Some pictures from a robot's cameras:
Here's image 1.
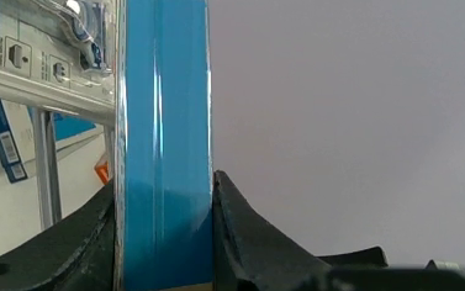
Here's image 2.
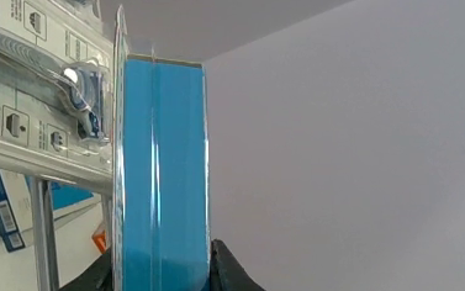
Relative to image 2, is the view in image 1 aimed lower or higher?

lower

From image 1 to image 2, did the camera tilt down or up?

up

